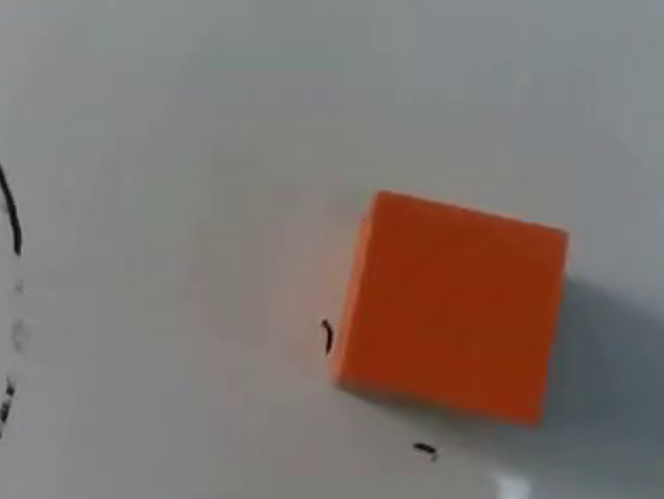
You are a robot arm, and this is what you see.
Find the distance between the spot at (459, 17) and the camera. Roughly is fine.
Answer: ~38 centimetres.
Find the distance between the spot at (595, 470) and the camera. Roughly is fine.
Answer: ~36 centimetres.
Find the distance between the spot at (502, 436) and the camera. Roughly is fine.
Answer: ~36 centimetres.
